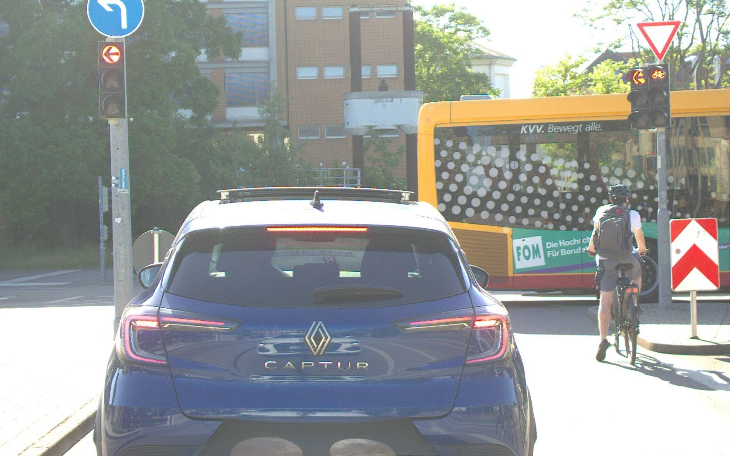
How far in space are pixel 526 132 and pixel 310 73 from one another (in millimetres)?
60913

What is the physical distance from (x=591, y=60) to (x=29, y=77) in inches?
1278

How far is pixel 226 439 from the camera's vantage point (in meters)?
4.80

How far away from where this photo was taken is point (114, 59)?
5224 cm

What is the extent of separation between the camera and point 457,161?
19.7 metres

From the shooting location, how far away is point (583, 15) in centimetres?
6815

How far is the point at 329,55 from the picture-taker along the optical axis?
7948 cm

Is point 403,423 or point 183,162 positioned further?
point 183,162

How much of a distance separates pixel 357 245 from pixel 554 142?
16.8 metres

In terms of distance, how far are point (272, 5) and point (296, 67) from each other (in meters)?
4.00

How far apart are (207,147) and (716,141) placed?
141 ft

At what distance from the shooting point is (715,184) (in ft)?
69.2

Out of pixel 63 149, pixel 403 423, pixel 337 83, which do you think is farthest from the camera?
pixel 337 83

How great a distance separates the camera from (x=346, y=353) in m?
4.85

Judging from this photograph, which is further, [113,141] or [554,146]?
[113,141]

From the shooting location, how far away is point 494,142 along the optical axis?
21983 millimetres

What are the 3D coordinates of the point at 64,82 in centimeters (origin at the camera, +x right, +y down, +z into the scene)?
(-1162, -546, 5086)

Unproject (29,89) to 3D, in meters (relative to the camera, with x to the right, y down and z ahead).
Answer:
(-13.05, -5.20, 51.09)

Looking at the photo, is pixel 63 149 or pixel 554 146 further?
pixel 63 149

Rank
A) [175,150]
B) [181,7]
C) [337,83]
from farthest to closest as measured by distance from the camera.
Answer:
[337,83] > [181,7] > [175,150]

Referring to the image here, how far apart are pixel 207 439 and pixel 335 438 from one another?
18.8 inches

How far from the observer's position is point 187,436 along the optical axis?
4.85m

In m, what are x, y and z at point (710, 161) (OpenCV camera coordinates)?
(5.01, -0.89, 18.79)
